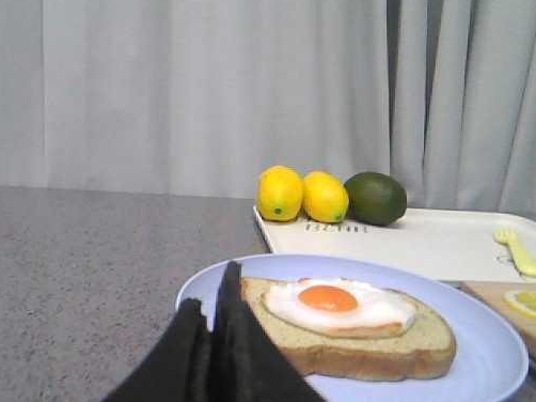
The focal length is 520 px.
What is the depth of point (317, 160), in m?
0.81
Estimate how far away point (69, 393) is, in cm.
30.3
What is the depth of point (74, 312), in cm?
40.4
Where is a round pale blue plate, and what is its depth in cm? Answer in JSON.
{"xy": [486, 337], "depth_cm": 36.1}
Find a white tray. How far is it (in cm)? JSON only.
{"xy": [436, 244], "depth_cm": 62.7}
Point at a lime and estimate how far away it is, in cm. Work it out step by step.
Pixel: (376, 194)
Edge pixels: (375, 172), (375, 225)
Apparent size = 225 - 172 = 53 px
Physical size ≈ 6.8 cm
Distance from the camera = focal length × physical size / apparent size = 520 × 6.8 / 53 = 66.7 cm
